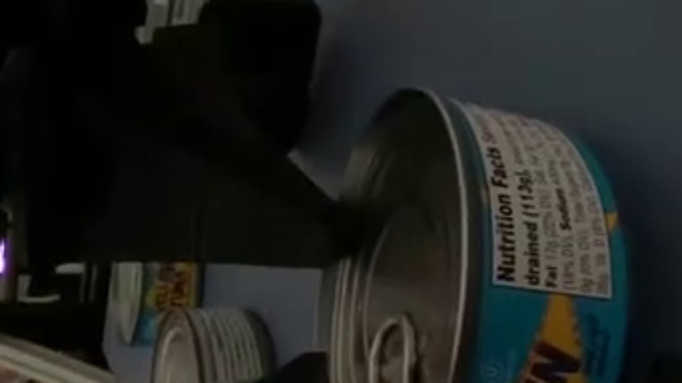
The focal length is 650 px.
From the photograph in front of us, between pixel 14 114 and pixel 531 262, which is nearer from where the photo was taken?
pixel 531 262

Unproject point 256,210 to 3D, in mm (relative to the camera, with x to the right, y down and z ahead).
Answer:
(-20, 5, 166)

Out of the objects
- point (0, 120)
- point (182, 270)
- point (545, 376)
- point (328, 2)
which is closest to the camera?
point (545, 376)

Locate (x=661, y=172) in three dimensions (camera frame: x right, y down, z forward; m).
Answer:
(0.062, -0.004, 0.120)

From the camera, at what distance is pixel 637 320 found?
12.1cm

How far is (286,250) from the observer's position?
0.167 m

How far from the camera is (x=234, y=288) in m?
0.320

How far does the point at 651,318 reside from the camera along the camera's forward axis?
4.64 inches

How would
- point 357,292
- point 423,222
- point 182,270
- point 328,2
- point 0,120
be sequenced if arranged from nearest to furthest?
point 423,222 → point 357,292 → point 0,120 → point 328,2 → point 182,270

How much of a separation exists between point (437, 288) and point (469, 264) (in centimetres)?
1.6

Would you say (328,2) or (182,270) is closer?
(328,2)

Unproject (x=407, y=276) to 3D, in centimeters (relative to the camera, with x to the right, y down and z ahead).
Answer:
(1.4, 1.7, 13.0)

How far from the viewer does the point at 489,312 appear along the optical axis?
100 mm

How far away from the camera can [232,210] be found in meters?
0.168

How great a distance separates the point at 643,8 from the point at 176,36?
12.9 cm

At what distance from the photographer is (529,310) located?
102 mm

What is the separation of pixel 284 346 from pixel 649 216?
0.175 metres

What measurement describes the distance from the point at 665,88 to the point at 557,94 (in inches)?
1.13

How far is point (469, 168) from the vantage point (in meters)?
0.109

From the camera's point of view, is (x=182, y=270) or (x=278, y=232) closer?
(x=278, y=232)

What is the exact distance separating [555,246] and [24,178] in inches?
5.04

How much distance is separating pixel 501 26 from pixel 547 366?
96mm

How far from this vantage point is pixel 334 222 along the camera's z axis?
161mm
